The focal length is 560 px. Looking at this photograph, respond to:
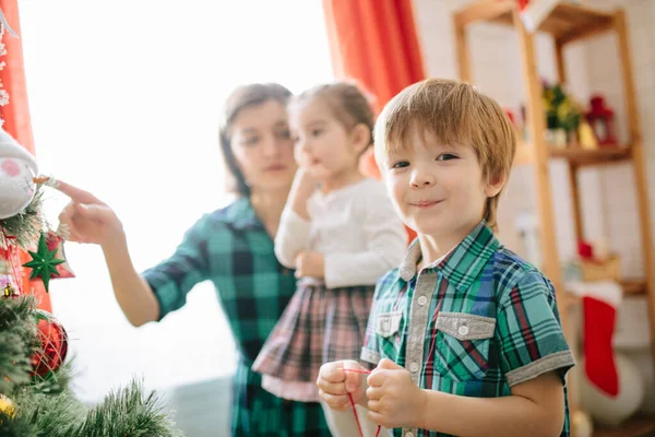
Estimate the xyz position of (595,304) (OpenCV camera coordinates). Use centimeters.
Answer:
(98, 31, 205)

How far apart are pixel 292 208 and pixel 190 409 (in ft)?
2.46

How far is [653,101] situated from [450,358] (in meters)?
2.28

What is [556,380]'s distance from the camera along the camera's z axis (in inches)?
28.6

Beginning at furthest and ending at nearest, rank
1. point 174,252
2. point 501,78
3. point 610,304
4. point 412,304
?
point 501,78
point 610,304
point 174,252
point 412,304

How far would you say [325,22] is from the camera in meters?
1.52

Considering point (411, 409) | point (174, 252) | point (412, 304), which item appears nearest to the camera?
point (411, 409)

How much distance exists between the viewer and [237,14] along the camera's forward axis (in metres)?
1.53

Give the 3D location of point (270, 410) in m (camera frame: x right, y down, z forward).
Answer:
(-0.12, 0.40, 1.18)

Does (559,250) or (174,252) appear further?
(559,250)

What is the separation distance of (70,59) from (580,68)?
2.38 metres

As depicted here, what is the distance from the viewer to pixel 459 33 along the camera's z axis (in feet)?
7.06

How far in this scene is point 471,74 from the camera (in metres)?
2.14

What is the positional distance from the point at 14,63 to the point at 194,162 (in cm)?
51

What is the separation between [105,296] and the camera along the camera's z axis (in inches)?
54.1

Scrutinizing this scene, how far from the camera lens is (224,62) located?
149cm

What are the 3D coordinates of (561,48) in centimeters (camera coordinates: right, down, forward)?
(106, -77, 255)

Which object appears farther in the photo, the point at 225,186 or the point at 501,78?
the point at 501,78

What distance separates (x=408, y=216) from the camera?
813 millimetres

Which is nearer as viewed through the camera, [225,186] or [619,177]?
[225,186]

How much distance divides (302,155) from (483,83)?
1.59m

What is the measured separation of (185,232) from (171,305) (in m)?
0.17

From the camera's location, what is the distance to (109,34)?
1360 mm
